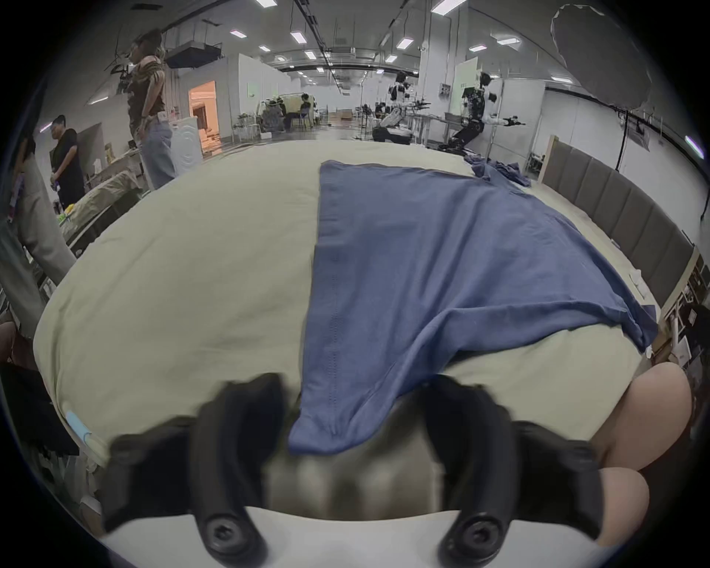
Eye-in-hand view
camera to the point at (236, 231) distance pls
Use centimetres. 22.2 cm
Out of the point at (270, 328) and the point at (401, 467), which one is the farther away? the point at (270, 328)
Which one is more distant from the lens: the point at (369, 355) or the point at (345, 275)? the point at (345, 275)
